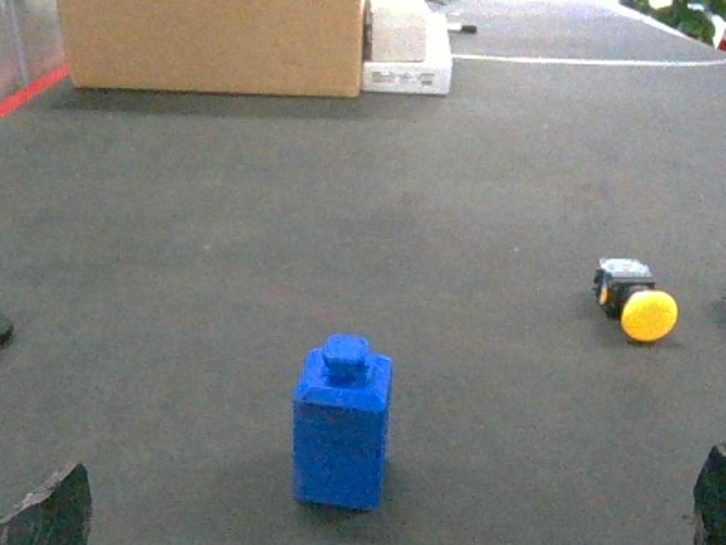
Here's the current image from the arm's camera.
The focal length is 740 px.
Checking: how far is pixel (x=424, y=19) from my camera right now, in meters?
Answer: 1.181
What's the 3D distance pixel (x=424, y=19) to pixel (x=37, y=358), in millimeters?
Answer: 868
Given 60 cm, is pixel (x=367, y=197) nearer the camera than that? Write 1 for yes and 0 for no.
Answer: 0
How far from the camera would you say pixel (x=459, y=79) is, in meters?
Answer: 1.324
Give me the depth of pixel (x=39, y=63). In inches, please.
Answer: 51.1
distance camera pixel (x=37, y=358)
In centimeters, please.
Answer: 51.5
